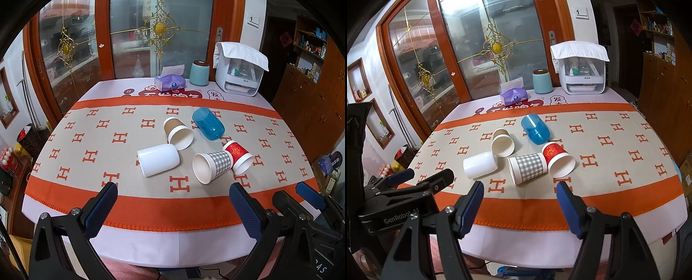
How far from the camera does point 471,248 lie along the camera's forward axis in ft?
0.743

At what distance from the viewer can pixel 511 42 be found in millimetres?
622

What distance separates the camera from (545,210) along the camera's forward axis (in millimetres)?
270

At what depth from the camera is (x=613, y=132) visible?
1.269ft

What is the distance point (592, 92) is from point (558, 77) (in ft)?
0.785

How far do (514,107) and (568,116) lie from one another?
277 millimetres

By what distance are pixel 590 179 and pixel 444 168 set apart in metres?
0.485

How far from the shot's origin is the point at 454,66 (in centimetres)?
71.3

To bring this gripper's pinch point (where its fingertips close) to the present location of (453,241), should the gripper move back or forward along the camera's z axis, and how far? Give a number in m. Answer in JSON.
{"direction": "back", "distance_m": 0.077}

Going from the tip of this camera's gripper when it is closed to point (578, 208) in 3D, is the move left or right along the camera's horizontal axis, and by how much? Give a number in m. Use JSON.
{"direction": "right", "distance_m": 0.041}

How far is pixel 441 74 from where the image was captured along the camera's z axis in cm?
82.0

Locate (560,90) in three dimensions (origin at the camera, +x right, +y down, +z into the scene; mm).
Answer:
(244, -348, 715)

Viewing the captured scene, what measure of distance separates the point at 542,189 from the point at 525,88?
2.456ft

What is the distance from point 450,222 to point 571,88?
73.9cm

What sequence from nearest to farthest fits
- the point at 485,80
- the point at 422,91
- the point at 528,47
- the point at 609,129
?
the point at 609,129
the point at 528,47
the point at 485,80
the point at 422,91

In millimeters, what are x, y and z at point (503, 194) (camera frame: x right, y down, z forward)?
(-42, 119, 320)

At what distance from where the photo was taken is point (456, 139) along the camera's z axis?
1.821 ft

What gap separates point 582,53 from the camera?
45.7 cm

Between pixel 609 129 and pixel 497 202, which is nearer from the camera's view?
pixel 497 202

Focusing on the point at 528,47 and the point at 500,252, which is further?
the point at 528,47

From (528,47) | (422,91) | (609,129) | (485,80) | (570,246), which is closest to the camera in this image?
(570,246)

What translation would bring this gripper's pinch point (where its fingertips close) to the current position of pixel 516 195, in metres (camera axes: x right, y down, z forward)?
(-0.010, 0.080, 0.183)

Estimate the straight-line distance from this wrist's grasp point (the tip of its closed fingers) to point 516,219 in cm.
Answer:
18.5

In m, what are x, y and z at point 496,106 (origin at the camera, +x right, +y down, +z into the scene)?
(-0.131, -0.231, 0.707)

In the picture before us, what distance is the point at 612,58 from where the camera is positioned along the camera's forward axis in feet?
5.682

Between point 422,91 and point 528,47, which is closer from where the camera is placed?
point 528,47

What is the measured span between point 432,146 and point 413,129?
1.006 m
